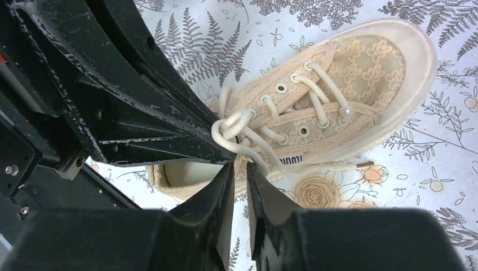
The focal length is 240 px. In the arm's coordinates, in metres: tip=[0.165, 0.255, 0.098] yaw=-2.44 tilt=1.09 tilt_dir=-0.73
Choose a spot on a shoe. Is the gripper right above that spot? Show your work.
Shoe: at (322, 108)
Where the gripper would land: (266, 174)
Offset right in the picture ≈ 0.052 m
Offset up in the picture ≈ 0.043 m
Picture right, in the arm's axes = (cos(yaw), sin(yaw)) = (cos(-2.44), sin(-2.44)) = (-0.764, -0.645)
Picture up, in the arm's axes = (-sin(yaw), cos(yaw)) = (0.645, -0.764)
Move = offset right × picture right + offset up × picture up = 0.052 × (-0.764, -0.645) + 0.043 × (0.645, -0.764) = (-0.012, -0.066) m
Target = tip + move = (0.165, 0.255) + (-0.012, -0.066) = (0.153, 0.189) m
Length of the move = √((-0.012)² + (-0.066)²) = 0.067 m
Lined up (within 0.02 m)? 0.067 ≥ 0.02, so no
